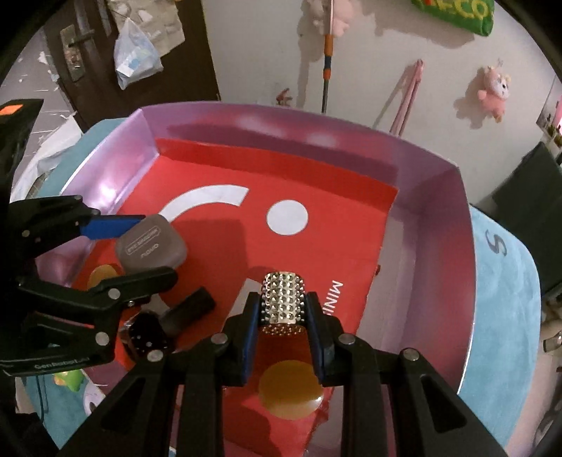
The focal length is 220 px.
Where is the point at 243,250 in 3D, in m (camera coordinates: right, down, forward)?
(-0.028, 0.005, 0.160)

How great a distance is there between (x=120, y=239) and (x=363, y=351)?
0.168m

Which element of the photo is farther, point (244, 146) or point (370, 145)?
point (244, 146)

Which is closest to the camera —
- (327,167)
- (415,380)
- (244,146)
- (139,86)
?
(415,380)

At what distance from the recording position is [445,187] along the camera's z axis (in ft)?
0.387

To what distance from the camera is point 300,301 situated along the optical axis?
0.107 meters

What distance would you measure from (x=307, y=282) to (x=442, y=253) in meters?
0.094

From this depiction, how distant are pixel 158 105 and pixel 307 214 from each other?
7.57 inches

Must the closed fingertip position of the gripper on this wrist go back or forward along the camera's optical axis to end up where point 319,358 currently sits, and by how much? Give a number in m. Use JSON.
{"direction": "back", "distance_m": 0.059}

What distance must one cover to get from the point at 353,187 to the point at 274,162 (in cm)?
6.8

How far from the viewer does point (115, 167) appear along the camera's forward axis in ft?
0.566

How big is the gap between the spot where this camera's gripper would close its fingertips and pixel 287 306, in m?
0.027

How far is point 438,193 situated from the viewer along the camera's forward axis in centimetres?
12.7

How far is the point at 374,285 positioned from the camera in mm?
143

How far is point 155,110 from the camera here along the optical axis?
6.62 inches

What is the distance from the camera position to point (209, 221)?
17.3cm

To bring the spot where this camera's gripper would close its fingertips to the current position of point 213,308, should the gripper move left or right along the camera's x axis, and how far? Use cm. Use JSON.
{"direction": "left", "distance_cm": 4.9}

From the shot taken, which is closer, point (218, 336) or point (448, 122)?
point (218, 336)

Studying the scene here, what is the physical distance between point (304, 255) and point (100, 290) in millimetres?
133

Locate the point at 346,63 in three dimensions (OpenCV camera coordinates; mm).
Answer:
(290, -803, 678)

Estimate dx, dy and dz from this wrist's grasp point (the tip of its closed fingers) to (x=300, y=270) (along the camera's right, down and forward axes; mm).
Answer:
(12, -18, 20)

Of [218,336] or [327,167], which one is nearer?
[218,336]

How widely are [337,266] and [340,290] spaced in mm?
17

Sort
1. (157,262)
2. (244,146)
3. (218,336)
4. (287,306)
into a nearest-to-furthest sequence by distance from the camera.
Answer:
(218,336) → (287,306) → (157,262) → (244,146)

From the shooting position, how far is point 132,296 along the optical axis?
9.4 centimetres

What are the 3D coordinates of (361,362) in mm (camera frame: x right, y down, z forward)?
(28, 41, 62)

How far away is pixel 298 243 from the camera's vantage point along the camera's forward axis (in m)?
0.158
